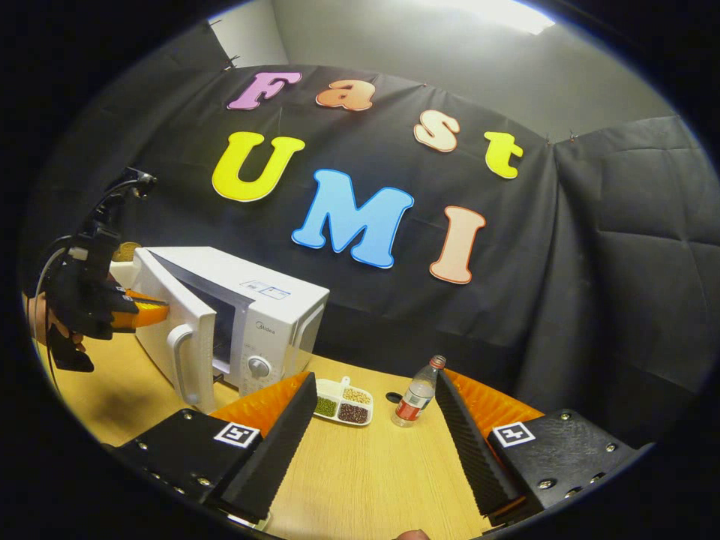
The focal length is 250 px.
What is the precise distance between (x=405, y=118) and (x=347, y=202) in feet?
1.532

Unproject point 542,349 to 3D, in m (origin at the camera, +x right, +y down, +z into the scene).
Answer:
(0.573, 0.286, 0.562)

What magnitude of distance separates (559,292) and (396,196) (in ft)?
2.149

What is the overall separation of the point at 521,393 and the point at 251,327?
0.813 m

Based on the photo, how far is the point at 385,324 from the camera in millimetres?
802

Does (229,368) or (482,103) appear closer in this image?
(229,368)

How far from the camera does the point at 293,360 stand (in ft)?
1.372

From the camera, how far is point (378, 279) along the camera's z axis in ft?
2.604

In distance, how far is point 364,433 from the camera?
1.313ft

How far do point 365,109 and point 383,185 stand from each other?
0.397m

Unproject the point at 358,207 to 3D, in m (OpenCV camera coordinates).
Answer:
(-0.008, -0.236, 0.776)

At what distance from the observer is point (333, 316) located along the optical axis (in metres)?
0.810

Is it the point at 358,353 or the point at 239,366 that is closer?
the point at 239,366

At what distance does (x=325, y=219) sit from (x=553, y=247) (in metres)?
0.811

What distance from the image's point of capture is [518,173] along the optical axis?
2.388 feet

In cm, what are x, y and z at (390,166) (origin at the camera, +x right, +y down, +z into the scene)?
(10.0, -41.1, 76.3)

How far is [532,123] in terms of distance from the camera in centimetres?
71.5

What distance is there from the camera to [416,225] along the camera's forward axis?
77.6 centimetres

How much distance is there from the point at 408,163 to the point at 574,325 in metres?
0.821

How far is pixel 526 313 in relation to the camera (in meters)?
0.719

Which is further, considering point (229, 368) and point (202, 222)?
point (202, 222)
